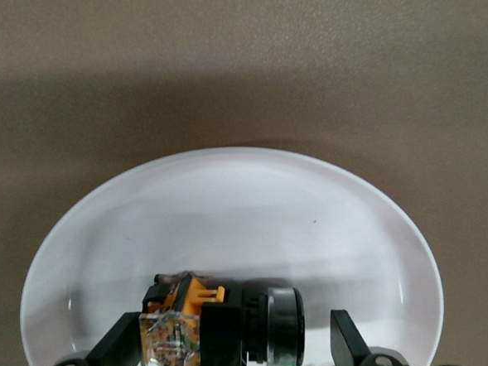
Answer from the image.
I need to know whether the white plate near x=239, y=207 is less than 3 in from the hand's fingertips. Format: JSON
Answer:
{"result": true}
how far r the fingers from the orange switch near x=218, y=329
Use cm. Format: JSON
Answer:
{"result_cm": 3.9}
